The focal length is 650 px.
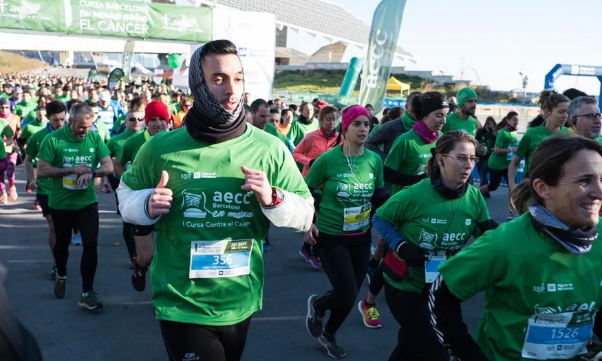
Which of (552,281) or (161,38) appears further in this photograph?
(161,38)

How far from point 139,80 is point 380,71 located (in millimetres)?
36468

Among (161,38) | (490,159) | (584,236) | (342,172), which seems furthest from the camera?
(161,38)

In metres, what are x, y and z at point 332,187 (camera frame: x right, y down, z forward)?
(0.25, 0.06, 5.19)

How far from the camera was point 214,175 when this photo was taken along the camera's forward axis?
2.83 metres

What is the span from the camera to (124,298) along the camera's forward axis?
6.44m

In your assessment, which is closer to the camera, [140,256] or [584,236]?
[584,236]

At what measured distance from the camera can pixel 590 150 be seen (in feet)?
7.54

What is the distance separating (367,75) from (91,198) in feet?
29.6

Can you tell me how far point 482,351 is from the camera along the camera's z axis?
2.47 m

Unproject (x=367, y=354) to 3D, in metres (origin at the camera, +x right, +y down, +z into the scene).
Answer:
(0.53, 1.37, 5.07)

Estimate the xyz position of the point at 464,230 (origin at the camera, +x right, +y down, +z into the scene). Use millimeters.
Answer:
(966, 292, 3787)

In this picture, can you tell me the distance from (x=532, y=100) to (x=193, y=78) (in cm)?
5131

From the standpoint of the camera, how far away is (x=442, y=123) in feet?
19.7

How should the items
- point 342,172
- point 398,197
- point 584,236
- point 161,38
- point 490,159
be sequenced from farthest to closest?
point 161,38 > point 490,159 > point 342,172 > point 398,197 > point 584,236

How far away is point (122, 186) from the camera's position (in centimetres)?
304

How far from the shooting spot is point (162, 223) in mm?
2866

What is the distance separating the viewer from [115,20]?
18.4 m

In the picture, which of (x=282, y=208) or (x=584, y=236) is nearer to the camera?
(x=584, y=236)

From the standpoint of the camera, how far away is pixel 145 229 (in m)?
2.91

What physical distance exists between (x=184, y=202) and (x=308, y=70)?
7582 centimetres

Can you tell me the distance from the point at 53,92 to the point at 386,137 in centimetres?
1674

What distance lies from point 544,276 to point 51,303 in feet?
17.2
